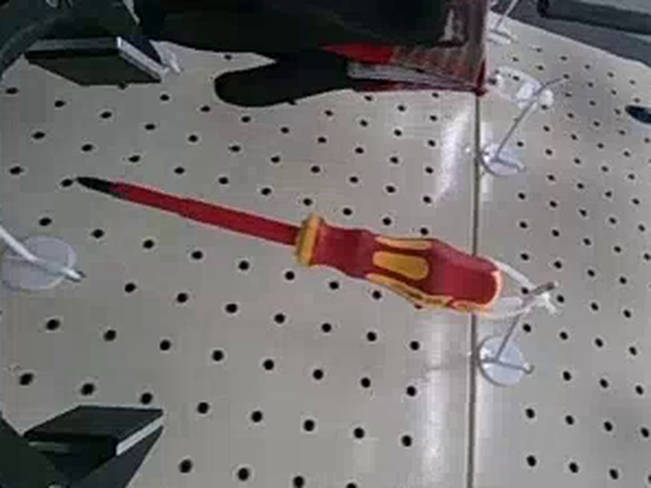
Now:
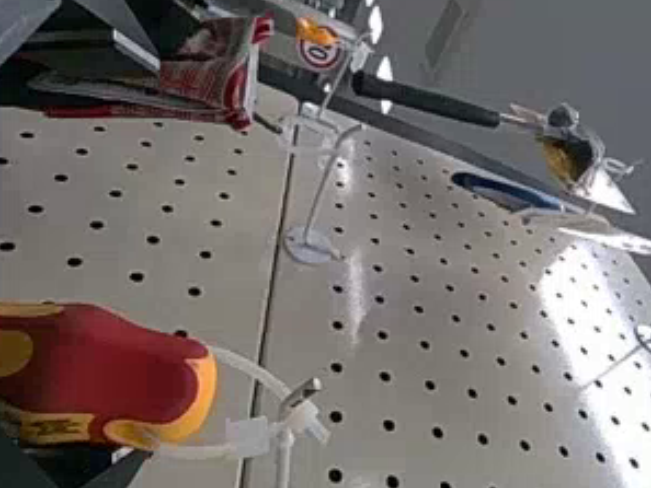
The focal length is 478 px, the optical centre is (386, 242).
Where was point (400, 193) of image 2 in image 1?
[568, 103]
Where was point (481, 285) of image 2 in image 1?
[636, 191]
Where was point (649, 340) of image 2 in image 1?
out of view
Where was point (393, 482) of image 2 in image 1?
[564, 335]
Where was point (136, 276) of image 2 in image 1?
[390, 188]
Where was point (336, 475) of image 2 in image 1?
[527, 328]
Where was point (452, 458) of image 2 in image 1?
[605, 325]
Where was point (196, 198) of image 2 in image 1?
[414, 123]
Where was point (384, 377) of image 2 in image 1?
[557, 265]
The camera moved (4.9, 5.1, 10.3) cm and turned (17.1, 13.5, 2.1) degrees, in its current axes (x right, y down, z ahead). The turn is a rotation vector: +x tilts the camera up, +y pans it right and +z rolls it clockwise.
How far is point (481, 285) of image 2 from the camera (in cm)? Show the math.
Same point in image 1: (636, 191)
Lens distortion: small
Corrected for the turn = (636, 191) rotated by (-17.1, -13.5, -2.1) degrees = (508, 327)
Shift in y = 327 - 285 = 42 px
Pixels from centre = 327 - 242 = 85 px
Depth = (focal length × move down - pixels from centre × move ahead) / shift = (478 × 5.1 - 85 × 10.3) / 42 = (2437.8 - 875.5) / 42 = 1562.3 / 42 = 37.2 cm
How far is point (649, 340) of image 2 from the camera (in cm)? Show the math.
Same point in image 1: out of view, so can't triangulate
Estimated depth ≈ 42.8 cm
